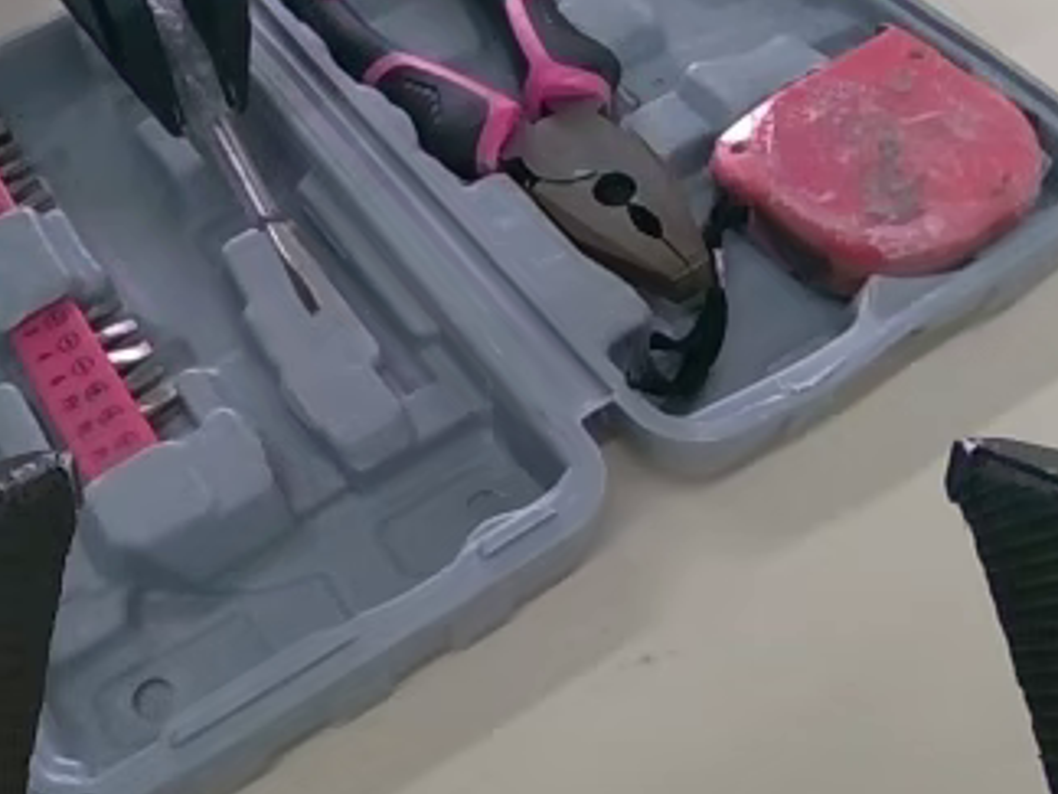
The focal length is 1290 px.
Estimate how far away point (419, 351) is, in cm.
26.2
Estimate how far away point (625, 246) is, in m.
0.264
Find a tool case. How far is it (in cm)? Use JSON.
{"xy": [377, 475], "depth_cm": 24.7}
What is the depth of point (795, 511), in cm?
24.3
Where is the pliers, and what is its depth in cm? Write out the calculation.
Position in the image: (553, 135)
Edge pixels: (451, 169), (582, 32)
Apparent size = sqrt((582 - 451)**2 + (169 - 32)**2) = 190 px
Physical size ~ 4.5 cm
Depth = focal length * physical size / apparent size = 1290 * 4.5 / 190 = 30.6 cm
